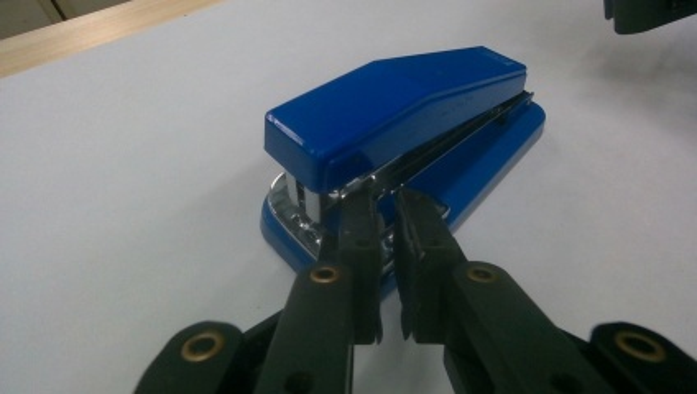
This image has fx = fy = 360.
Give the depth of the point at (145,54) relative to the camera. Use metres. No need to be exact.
0.21 metres.
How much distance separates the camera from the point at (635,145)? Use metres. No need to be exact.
0.17 metres.
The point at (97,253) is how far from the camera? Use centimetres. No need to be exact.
13 centimetres.
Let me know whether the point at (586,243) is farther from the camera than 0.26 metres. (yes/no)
No.
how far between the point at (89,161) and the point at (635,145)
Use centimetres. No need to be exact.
25 centimetres.
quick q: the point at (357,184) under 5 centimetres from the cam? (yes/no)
No.
